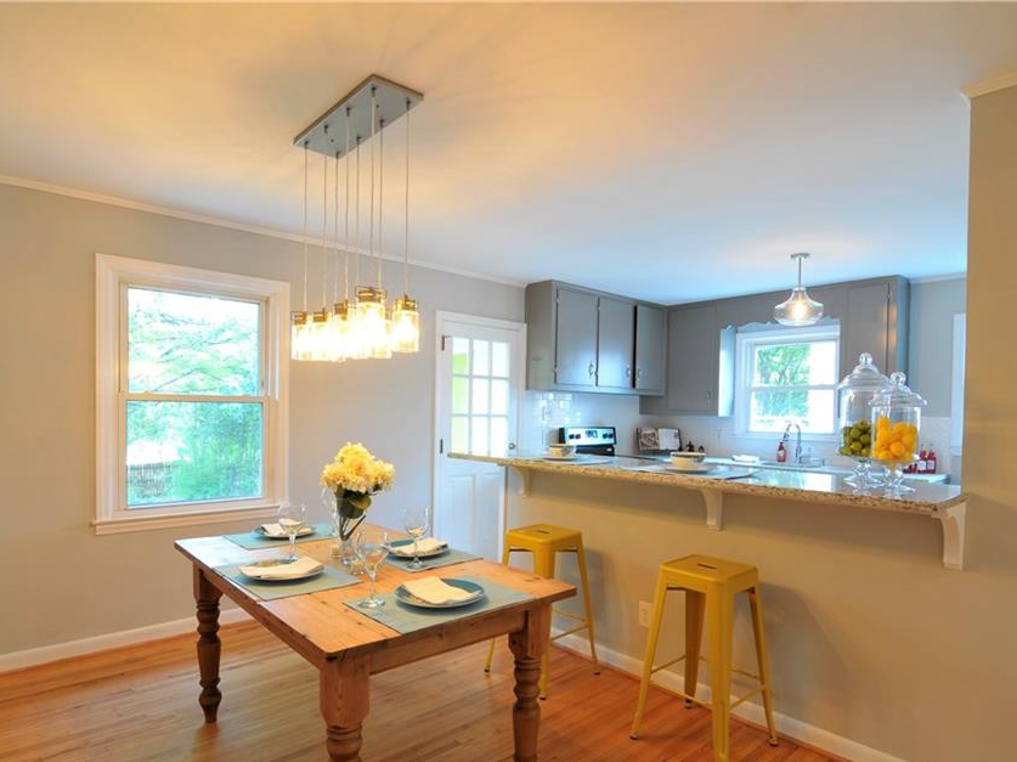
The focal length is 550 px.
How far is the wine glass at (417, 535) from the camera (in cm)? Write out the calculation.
Opposite edges: (417, 506), (417, 566)
True size ≈ 22.4 cm
Apparent size = 566 - 506 = 60 px
Depth = focal length × true size / apparent size = 550 × 22.4 / 60 = 205.3 cm
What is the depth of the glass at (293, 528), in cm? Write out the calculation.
Opposite edges: (300, 505), (291, 554)
True size ≈ 19.1 cm
Apparent size = √((300 - 291)² + (554 - 505)²) = 50 px
Depth = focal length × true size / apparent size = 550 × 19.1 / 50 = 210.1 cm
